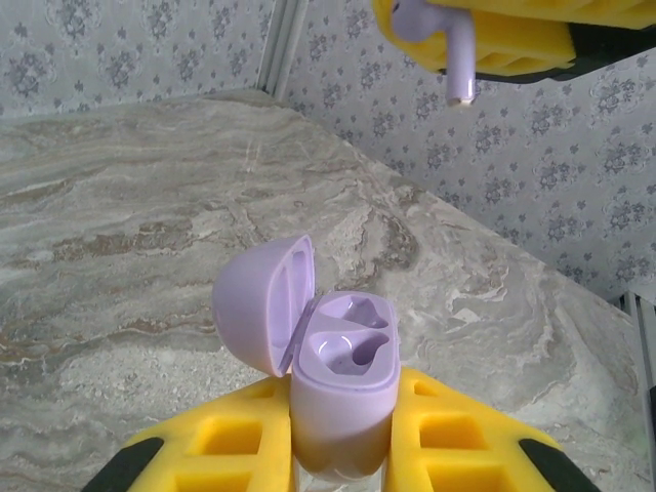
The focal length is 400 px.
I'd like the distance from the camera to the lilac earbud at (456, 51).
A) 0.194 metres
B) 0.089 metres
B
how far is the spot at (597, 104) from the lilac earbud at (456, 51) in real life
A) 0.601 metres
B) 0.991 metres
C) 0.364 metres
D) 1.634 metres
A
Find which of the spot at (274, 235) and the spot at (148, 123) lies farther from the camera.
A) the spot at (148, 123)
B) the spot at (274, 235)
A
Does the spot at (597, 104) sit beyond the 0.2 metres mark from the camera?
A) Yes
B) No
A
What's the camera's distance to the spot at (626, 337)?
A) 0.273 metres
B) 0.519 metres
B
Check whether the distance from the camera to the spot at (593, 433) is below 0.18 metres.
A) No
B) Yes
A
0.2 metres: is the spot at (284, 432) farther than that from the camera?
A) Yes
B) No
B
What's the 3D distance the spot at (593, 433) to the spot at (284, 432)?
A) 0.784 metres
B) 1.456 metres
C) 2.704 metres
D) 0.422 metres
D
